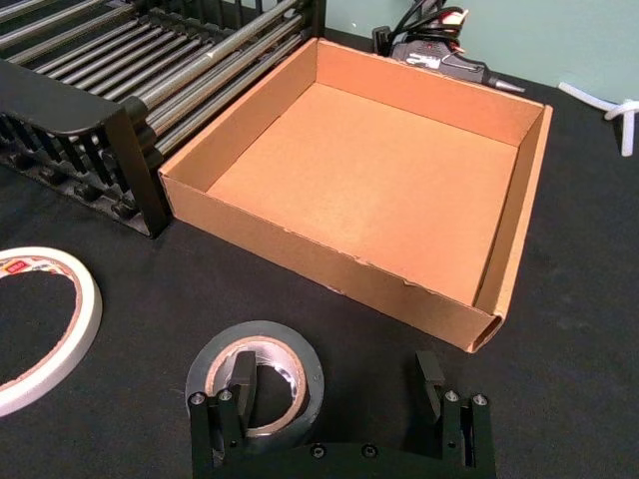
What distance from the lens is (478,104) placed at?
0.310 meters

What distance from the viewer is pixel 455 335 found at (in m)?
0.202

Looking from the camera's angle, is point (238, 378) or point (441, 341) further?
point (441, 341)

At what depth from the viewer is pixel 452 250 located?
0.249 m

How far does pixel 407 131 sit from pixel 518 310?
0.171 metres

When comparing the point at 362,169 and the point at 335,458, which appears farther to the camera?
the point at 362,169

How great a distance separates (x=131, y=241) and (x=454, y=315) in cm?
19.4

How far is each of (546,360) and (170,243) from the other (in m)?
0.225

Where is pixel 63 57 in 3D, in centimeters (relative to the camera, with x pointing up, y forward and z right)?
(16.9, 35.0, -23.2)

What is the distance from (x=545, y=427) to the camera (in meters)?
0.185

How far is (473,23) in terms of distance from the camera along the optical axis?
374 millimetres

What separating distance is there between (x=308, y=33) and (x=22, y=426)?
328mm

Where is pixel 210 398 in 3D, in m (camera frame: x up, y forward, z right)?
(-0.060, 0.153, -0.044)

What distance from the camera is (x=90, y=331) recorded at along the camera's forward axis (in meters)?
0.199

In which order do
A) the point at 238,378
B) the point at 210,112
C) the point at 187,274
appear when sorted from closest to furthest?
the point at 238,378 < the point at 187,274 < the point at 210,112

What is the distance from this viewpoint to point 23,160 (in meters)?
0.269

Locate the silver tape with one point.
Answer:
[257, 383]

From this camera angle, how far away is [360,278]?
0.673 ft
